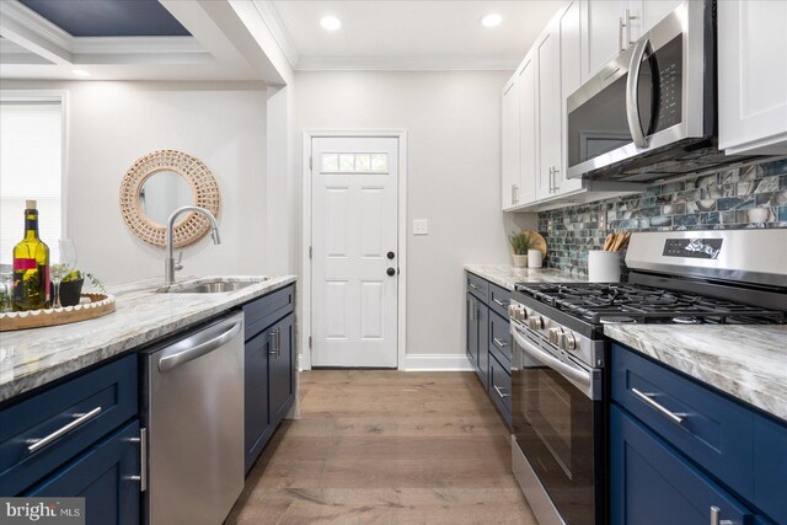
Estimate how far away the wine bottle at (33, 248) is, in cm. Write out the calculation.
Endpoints: (31, 200), (30, 310)
Actual size ≈ 29.7 cm
Size in the image = √((31 − 30)² + (310 − 200)²) = 110 px
Focal length ≈ 420 px
Depth = focal length × actual size / size in the image = 420 × 29.7 / 110 = 113.4 cm
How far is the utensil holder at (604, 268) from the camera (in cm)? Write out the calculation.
Endpoints: (587, 266), (620, 266)
Actual size ≈ 16.7 cm
Size in the image = 620 − 587 = 33 px
Depth = focal length × actual size / size in the image = 420 × 16.7 / 33 = 212.5 cm
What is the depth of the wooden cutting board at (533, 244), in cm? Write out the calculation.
Endpoints: (531, 230), (542, 258)
Actual size ≈ 24.4 cm
Size in the image = √((542 − 531)² + (258 − 230)²) = 30 px
Depth = focal length × actual size / size in the image = 420 × 24.4 / 30 = 341.6 cm
